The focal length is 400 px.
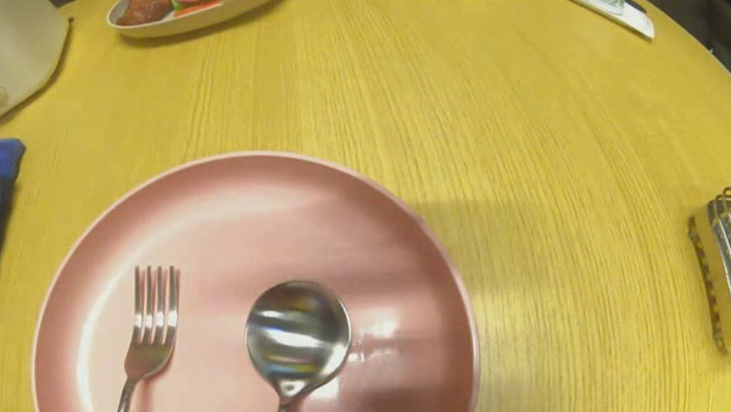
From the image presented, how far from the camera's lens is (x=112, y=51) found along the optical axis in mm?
325

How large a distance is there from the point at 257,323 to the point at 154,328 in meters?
0.055

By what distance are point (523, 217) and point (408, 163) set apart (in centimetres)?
6.8

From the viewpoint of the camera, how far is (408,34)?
29.6cm

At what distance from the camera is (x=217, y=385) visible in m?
0.146

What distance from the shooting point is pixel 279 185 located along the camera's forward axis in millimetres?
190

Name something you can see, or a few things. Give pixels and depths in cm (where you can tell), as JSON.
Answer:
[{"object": "fork", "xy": [145, 348], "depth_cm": 15.1}, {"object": "pink plate", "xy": [378, 249], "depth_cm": 17.4}, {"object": "spoon", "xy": [296, 334], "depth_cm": 15.0}, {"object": "white tray", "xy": [635, 20]}]

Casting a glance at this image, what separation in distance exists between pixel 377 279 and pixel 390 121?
116 mm

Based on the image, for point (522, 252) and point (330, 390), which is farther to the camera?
point (522, 252)

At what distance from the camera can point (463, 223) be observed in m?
0.194

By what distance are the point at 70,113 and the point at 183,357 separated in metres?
0.275

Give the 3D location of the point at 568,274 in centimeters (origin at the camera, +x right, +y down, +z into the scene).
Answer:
(10.2, 3.1, 17.8)

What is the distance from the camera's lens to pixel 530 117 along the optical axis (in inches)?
9.39

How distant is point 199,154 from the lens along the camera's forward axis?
230 mm

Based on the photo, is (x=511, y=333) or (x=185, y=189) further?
(x=185, y=189)

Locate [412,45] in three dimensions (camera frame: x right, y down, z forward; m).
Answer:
(0.043, -0.143, 0.286)

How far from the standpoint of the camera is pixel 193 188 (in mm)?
187
